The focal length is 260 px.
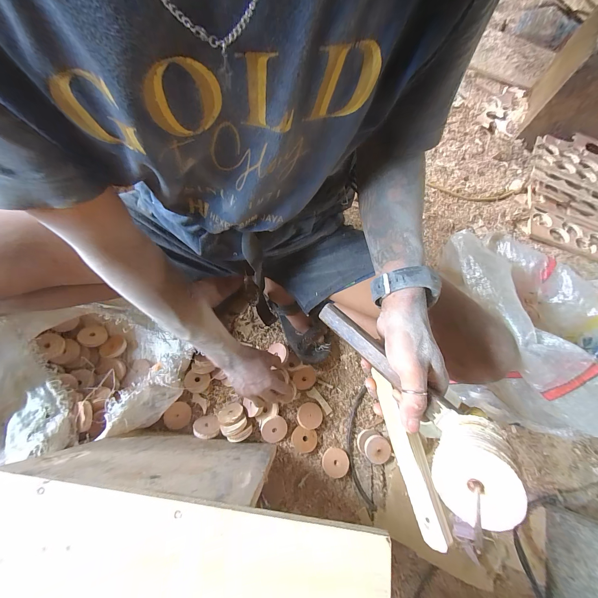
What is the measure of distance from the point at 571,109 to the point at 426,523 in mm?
1318

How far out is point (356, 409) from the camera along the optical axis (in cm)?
57.9

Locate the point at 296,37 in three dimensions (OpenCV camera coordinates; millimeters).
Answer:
(-2, -151, 153)

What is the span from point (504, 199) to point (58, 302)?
1177 millimetres

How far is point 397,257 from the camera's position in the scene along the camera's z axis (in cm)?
28.4

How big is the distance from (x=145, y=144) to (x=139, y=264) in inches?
6.08

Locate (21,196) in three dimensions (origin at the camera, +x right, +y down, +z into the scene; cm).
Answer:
(-22.9, -8.4, 21.8)

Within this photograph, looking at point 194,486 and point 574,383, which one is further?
point 574,383

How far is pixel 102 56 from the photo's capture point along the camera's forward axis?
140 mm

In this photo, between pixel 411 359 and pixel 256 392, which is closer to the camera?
pixel 411 359

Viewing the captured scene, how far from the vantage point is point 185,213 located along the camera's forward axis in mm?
320

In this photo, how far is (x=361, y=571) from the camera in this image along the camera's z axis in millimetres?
233

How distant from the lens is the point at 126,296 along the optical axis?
1.045 feet

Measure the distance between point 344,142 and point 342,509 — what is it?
61.9 centimetres

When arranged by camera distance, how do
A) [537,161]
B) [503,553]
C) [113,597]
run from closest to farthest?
[113,597], [503,553], [537,161]

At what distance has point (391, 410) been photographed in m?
0.28

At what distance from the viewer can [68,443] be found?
45.2 centimetres

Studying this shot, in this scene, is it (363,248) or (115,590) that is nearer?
(115,590)

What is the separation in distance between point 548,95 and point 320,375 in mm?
1196

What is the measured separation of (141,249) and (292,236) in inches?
7.78

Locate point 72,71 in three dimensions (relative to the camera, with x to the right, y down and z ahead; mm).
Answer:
(-130, -131, 152)

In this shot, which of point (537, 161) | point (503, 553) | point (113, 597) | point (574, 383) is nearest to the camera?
point (113, 597)

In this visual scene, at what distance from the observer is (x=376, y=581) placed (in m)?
0.23
